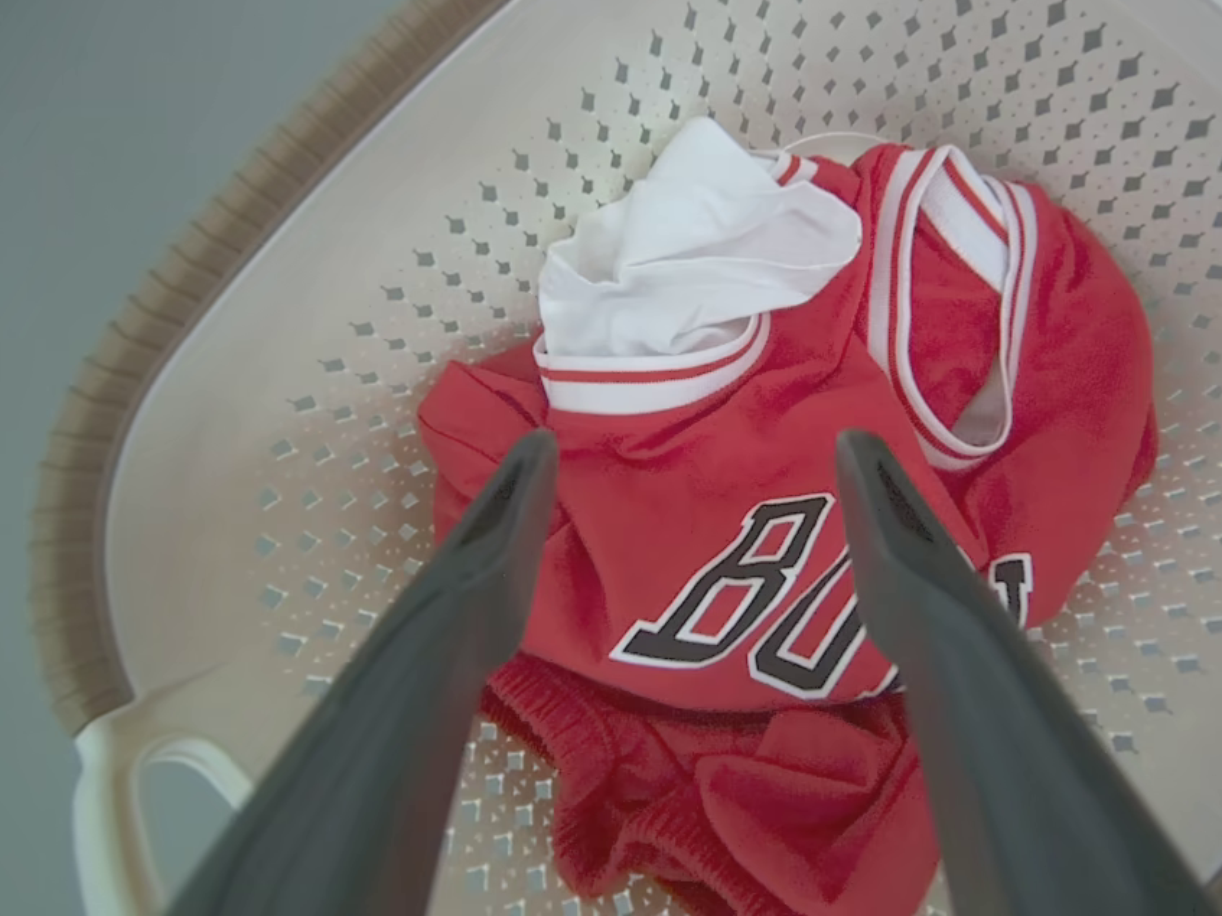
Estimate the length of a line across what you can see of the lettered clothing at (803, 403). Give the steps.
True span: about 24.8 cm
Edges: (559, 866), (939, 146)
Span in the image = sqrt((939 - 559)^2 + (866 - 146)^2) = 814 px
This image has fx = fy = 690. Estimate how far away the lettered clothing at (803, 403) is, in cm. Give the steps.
Depth = focal length * true span / span in the image = 690 * 24.8 / 814 = 21.0 cm
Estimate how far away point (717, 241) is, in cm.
21.4
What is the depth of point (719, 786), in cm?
18.2
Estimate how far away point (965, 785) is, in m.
0.066
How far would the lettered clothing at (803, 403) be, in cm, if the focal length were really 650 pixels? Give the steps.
Depth = focal length * true span / span in the image = 650 * 24.8 / 814 = 19.8 cm
